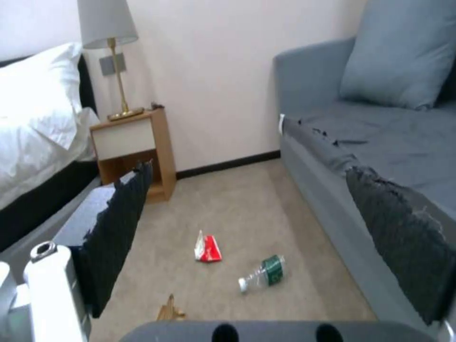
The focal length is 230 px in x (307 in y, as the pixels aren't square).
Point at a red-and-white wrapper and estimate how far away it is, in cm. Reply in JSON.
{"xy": [206, 248], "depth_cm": 98.8}
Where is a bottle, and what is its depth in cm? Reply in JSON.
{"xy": [270, 273], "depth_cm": 76.7}
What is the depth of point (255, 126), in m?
1.744
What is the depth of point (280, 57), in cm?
152.6
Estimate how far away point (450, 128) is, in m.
0.691
